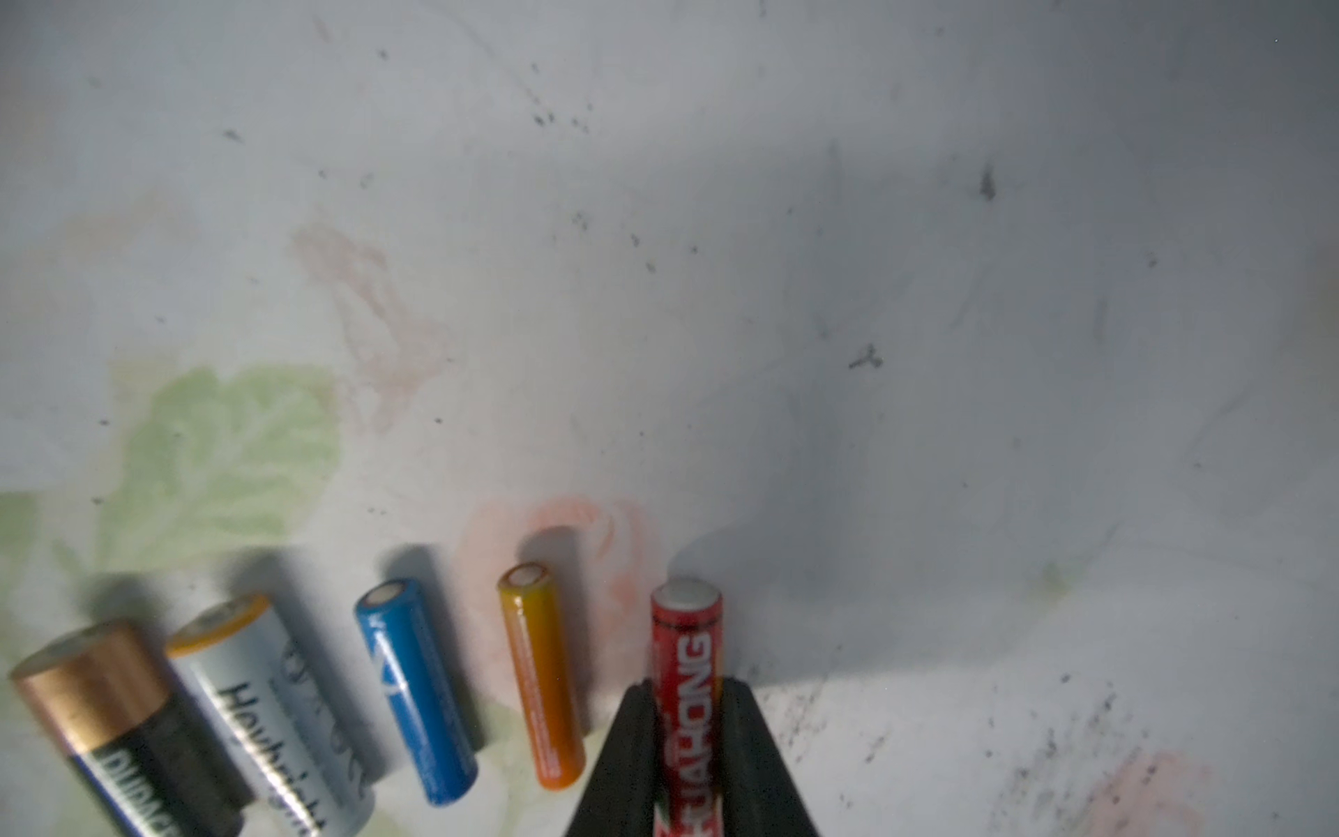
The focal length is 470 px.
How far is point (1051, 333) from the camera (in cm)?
8.6
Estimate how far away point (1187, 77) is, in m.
0.076
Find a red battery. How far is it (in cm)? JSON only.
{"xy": [681, 719], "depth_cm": 8.5}
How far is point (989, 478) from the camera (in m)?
0.093
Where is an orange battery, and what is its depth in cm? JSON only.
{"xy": [527, 591], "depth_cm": 8.3}
